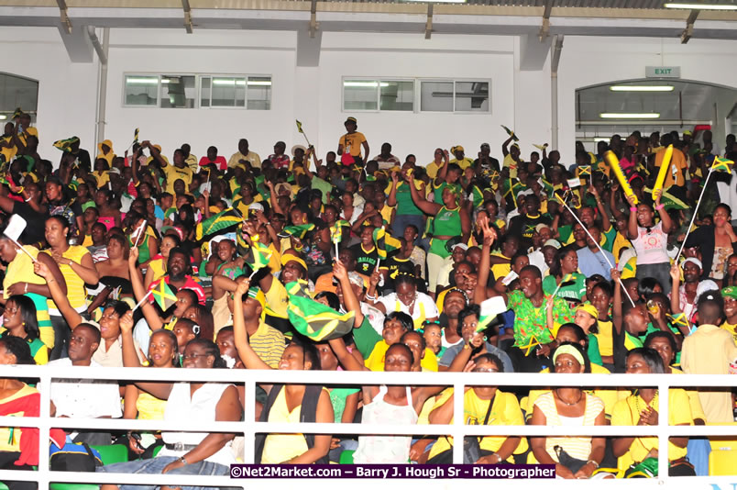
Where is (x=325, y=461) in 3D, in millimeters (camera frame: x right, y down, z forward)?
(-262, 1328, 5566)

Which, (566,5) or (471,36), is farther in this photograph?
(471,36)

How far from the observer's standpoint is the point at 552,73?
17672 millimetres

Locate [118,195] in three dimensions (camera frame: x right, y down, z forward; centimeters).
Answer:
(-365, -72, 1322)

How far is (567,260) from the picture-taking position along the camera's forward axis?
9344 millimetres

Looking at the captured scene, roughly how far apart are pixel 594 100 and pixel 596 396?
47.3 feet

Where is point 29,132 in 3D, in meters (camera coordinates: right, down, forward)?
(-5.96, -1.98, 15.92)

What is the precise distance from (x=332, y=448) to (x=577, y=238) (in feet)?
17.2

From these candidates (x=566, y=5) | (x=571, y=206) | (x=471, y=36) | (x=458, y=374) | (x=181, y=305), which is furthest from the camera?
(x=471, y=36)

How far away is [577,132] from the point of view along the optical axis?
1938cm

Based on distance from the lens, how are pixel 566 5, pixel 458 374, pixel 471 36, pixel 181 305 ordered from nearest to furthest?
pixel 458 374
pixel 181 305
pixel 566 5
pixel 471 36

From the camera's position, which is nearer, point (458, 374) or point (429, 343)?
point (458, 374)

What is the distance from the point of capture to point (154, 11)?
14.7m

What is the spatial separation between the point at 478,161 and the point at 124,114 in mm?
7077

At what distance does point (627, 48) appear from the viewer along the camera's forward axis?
59.0ft

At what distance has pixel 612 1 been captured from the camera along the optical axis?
1477 cm

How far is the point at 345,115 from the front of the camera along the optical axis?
17.8 metres

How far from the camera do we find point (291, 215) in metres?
11.4

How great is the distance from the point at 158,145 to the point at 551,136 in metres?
7.46

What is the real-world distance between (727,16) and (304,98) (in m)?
7.74

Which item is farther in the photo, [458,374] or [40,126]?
[40,126]

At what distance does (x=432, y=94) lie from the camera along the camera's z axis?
1794 centimetres

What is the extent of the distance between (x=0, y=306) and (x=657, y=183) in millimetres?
6882
